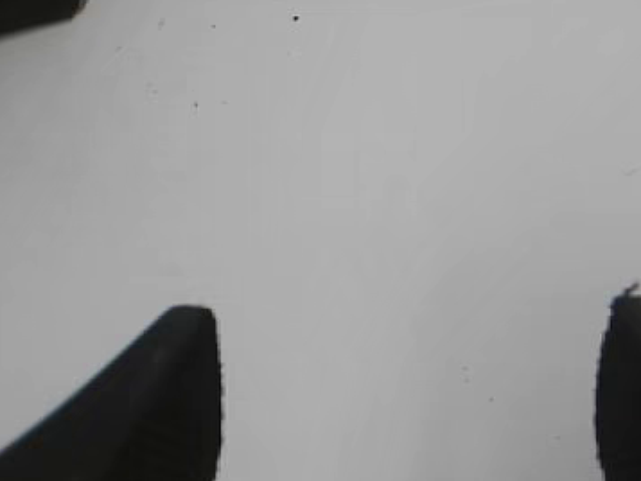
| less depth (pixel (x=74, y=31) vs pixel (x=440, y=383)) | pixel (x=440, y=383) |
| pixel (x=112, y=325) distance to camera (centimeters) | 38.5 |
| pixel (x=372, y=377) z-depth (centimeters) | 35.4 |
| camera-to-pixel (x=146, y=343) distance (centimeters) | 10.7 |
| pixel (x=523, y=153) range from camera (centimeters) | 39.0 |
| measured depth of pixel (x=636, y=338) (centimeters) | 10.1 |
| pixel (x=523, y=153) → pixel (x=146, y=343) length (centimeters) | 30.8 |
